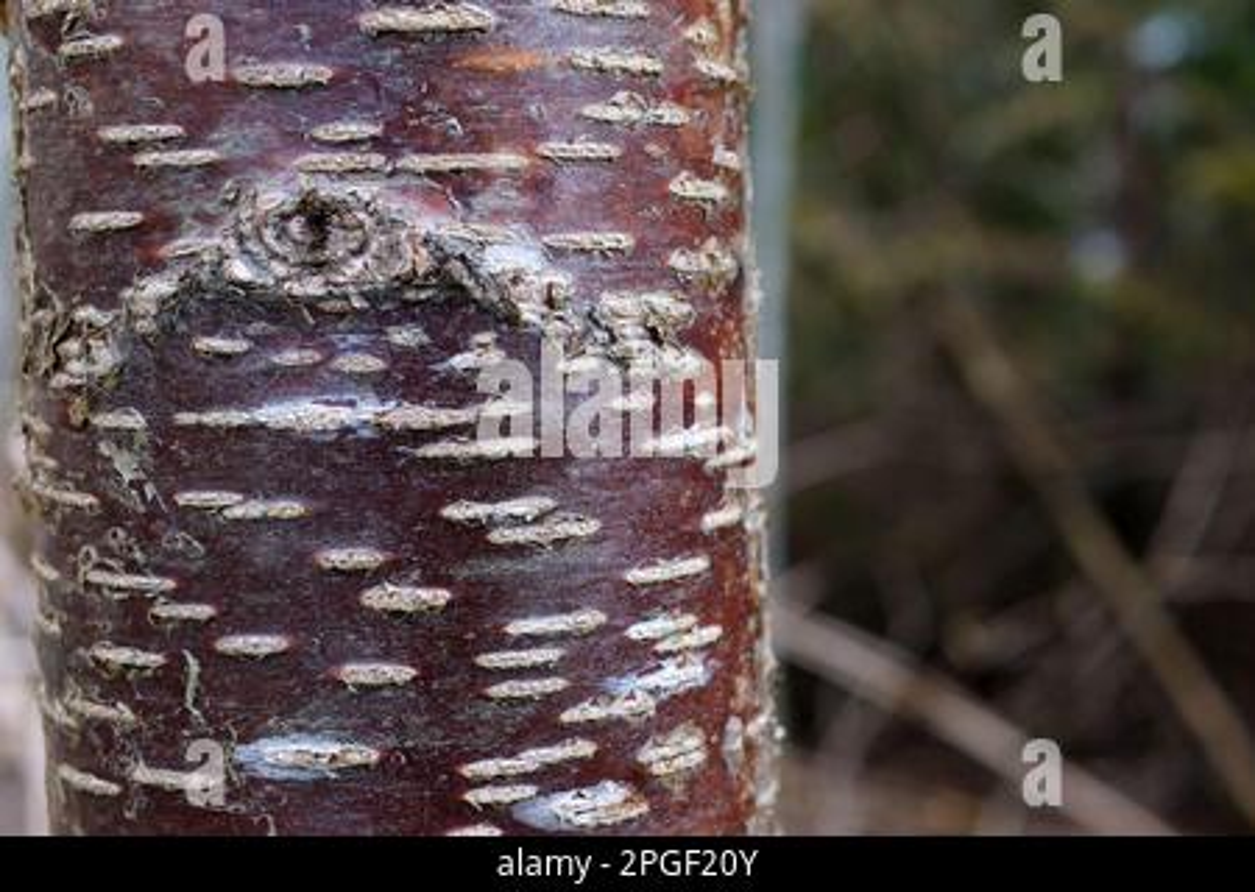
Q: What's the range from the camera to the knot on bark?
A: Approximately 35.7 centimetres.
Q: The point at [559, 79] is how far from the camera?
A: Approximately 36.6 centimetres.
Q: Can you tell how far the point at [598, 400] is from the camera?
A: Approximately 37.1 centimetres.
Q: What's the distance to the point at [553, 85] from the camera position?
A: Approximately 36.6 centimetres.
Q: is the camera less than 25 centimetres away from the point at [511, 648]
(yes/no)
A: No.
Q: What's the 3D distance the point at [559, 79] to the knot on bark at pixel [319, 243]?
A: Approximately 4.7 centimetres.
